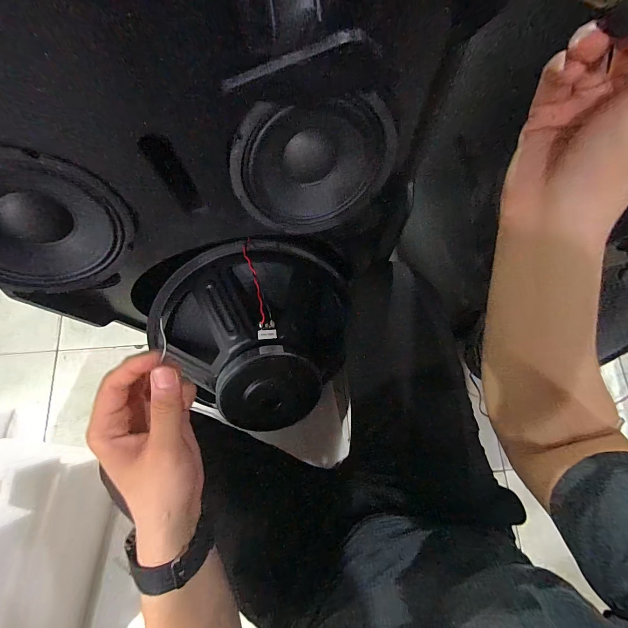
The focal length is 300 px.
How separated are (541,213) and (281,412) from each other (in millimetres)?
473

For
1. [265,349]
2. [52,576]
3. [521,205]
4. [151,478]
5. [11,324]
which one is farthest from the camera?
[11,324]

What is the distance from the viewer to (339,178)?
337mm

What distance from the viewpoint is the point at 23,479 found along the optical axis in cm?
53.7

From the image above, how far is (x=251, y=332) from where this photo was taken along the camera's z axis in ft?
1.74

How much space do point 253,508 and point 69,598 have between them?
0.54 m

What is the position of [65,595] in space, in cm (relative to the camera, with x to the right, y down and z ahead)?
(-52.9, 59.8, 64.7)

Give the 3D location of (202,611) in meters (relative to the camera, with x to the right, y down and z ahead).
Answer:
(-0.096, 0.256, 0.262)

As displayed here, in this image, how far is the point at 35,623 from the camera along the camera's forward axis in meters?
0.57

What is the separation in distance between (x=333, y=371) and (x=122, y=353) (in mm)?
627

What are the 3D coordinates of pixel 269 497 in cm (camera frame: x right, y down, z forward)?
(-7.7, 31.3, 51.8)

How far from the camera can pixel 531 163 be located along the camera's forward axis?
0.19 meters

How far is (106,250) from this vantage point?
346mm

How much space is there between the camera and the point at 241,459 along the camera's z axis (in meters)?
0.55

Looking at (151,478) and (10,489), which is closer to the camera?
(151,478)

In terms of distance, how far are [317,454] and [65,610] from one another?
0.61 meters

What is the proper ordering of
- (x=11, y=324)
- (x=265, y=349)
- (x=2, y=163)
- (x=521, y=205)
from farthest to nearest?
(x=11, y=324)
(x=265, y=349)
(x=2, y=163)
(x=521, y=205)

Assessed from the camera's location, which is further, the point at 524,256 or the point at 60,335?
the point at 60,335

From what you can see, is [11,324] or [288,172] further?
[11,324]

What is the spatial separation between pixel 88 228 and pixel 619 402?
128.6 centimetres

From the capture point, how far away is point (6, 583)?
0.49 metres

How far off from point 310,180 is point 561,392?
304 millimetres

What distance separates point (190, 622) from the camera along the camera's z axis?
0.26m
